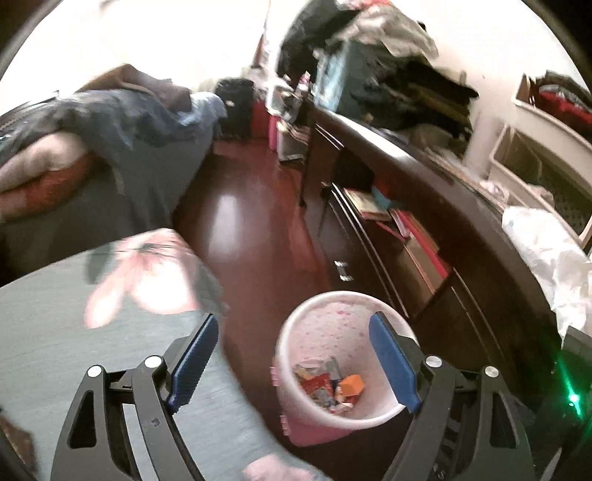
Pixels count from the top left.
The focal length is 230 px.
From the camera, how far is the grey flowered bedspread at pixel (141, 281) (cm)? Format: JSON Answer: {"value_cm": 22.7}
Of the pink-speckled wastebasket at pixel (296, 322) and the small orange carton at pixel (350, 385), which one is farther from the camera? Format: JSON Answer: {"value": "small orange carton"}
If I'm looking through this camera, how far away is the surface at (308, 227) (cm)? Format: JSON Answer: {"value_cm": 126.8}
